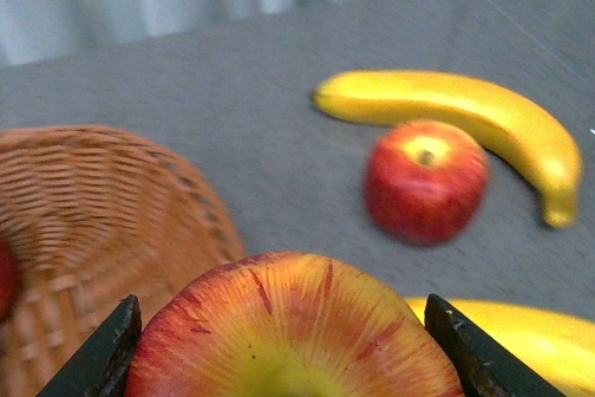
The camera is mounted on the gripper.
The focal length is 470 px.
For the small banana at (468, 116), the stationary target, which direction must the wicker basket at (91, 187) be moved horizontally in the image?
Right
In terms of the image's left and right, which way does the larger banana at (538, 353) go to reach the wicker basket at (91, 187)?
Left
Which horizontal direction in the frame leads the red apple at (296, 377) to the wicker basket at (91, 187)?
Left
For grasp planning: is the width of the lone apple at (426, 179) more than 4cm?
Yes
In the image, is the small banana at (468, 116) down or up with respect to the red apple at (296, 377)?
Up
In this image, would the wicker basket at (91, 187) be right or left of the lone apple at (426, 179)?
Left
